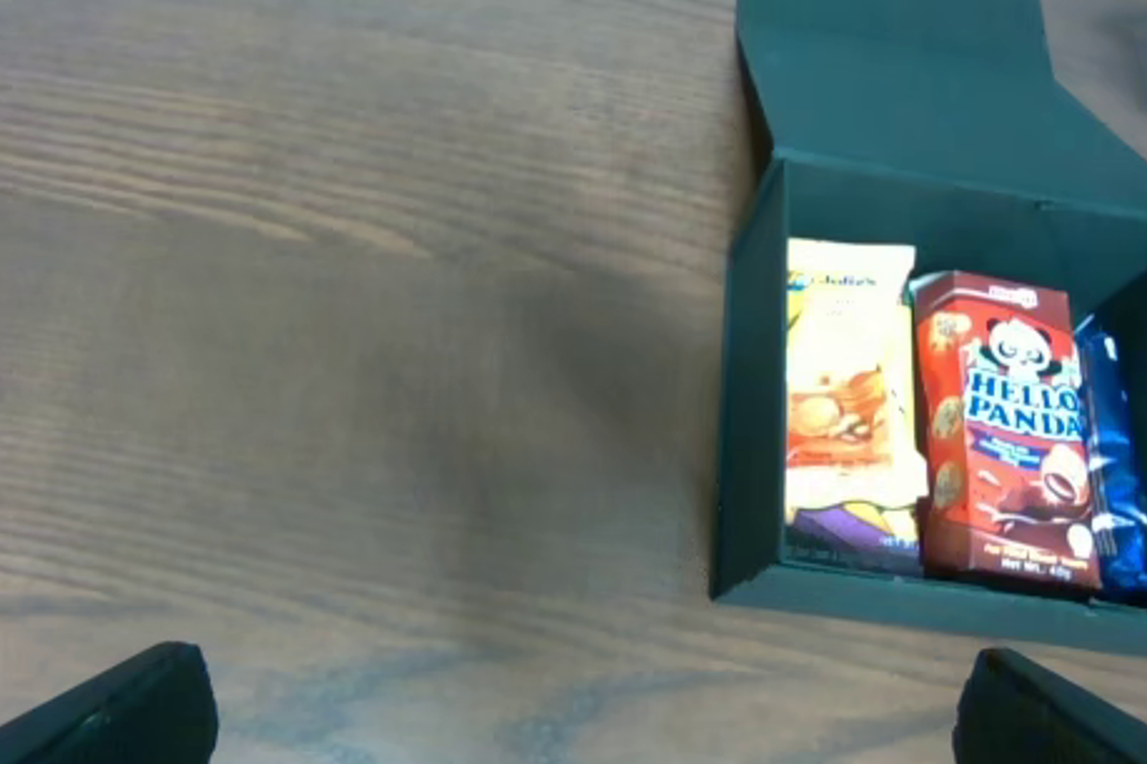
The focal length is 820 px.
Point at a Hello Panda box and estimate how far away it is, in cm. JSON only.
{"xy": [1000, 361], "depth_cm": 35.8}
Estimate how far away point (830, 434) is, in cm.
34.5
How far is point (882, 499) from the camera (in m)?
0.341
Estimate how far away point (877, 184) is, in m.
0.358
